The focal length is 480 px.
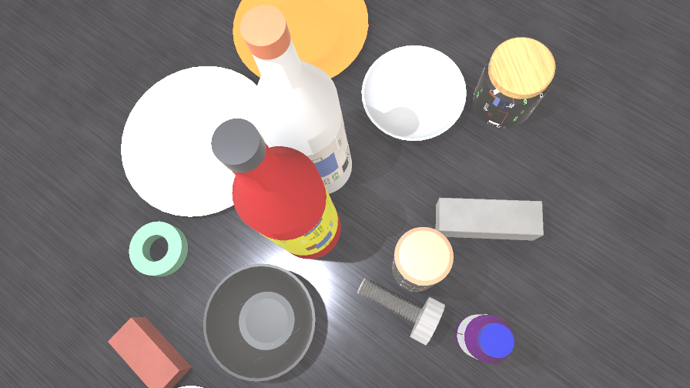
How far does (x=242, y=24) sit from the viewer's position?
311 millimetres

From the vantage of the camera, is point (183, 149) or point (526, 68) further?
point (183, 149)

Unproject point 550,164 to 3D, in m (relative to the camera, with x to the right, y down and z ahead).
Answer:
(0.248, -0.036, 0.578)

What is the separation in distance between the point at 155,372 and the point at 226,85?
13.98 inches

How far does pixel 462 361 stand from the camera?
0.533 meters

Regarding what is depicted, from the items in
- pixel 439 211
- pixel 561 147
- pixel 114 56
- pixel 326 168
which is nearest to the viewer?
pixel 326 168

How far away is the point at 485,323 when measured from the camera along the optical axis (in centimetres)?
45.7

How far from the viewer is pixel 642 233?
0.551 m

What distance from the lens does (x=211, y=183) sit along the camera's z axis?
602 millimetres

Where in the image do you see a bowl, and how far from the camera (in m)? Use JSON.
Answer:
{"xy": [259, 322], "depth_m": 0.557}

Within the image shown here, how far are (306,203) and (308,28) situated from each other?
0.348m

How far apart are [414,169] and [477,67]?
0.522 feet

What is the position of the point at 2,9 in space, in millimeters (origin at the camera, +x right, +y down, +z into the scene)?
(-496, -267, 698)

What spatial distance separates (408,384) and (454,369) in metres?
0.053

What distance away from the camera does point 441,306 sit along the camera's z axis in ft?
1.691

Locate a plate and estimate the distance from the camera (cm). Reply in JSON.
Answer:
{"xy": [182, 138], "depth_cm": 62.1}

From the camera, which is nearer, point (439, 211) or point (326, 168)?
point (326, 168)

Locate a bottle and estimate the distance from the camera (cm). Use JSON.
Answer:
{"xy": [296, 98], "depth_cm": 37.5}

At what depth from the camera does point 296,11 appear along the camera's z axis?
0.653m

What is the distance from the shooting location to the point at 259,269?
543mm
